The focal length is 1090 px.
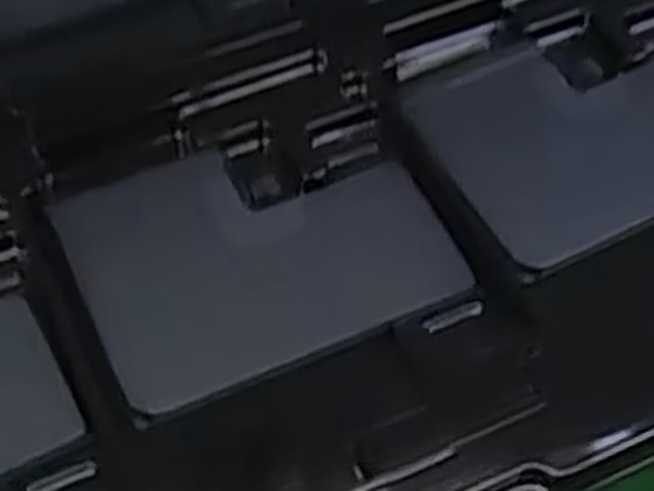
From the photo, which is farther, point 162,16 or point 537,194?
point 162,16

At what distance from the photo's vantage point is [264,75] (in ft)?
1.004

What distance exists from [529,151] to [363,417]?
0.292 ft

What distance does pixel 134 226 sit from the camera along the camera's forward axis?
10.97 inches

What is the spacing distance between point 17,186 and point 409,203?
101 millimetres

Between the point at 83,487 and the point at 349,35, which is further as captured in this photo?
the point at 349,35

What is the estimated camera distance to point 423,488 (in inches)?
9.52

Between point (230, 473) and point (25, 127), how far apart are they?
0.111 metres

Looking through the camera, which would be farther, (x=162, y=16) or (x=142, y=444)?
(x=162, y=16)

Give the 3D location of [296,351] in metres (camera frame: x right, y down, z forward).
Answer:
(-0.007, 0.026, 0.263)

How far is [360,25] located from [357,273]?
7.9 cm

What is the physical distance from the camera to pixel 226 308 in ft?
0.879

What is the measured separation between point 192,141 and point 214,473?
0.310 ft

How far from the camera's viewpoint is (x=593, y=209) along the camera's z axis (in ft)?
0.927

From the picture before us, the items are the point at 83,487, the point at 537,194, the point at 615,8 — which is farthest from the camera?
the point at 615,8

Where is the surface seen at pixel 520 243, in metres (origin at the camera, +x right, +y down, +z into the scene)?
(0.049, 0.000, 0.278)

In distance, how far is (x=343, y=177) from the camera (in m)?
0.290

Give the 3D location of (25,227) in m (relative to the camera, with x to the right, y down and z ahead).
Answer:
(-0.076, -0.004, 0.275)

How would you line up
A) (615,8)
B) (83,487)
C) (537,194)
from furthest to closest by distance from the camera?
(615,8) > (537,194) > (83,487)

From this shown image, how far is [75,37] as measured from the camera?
1.041 ft

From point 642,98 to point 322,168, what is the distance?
92mm

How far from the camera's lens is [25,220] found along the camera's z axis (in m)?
0.275

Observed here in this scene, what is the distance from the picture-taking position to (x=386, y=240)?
0.279 meters
